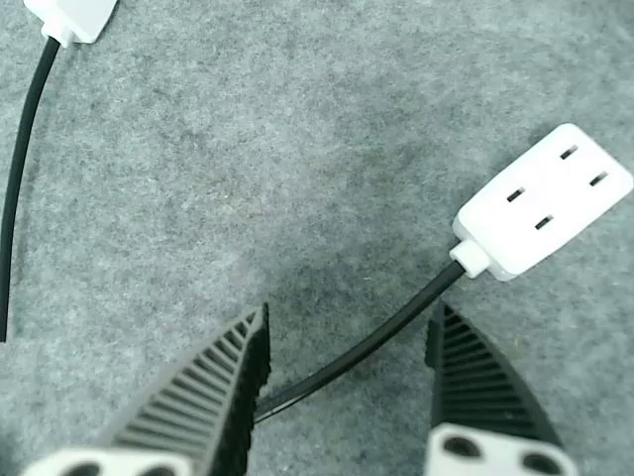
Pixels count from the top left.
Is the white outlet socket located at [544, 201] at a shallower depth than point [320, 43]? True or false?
true

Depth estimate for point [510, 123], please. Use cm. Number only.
17.4

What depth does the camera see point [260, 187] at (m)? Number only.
0.182

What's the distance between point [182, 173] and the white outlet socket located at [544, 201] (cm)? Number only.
13.8

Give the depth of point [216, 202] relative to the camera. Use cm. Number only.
18.3

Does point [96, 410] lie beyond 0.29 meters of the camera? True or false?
false

